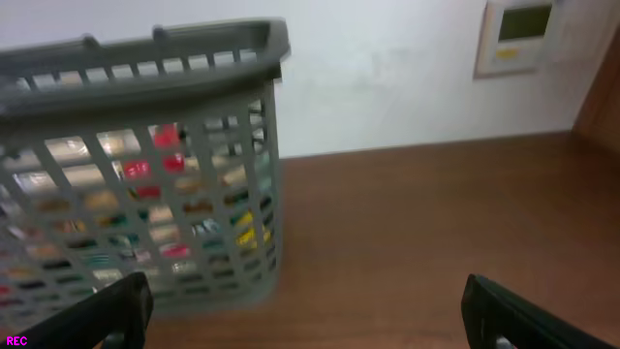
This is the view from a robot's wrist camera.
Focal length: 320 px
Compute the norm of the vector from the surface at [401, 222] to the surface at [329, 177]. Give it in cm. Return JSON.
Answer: {"answer_cm": 17.0}
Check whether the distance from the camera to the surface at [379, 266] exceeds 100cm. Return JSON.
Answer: {"answer": false}
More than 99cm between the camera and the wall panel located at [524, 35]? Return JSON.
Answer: {"answer": false}
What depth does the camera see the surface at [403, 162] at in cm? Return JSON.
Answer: {"answer_cm": 61.2}
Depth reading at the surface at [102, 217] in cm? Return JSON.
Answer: {"answer_cm": 26.3}
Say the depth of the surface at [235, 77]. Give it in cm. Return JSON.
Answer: {"answer_cm": 18.8}
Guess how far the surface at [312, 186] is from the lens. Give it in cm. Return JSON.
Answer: {"answer_cm": 57.5}
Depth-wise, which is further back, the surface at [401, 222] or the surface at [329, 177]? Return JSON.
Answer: {"answer": "surface at [329, 177]"}
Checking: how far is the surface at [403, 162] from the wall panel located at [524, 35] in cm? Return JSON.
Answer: {"answer_cm": 30.5}
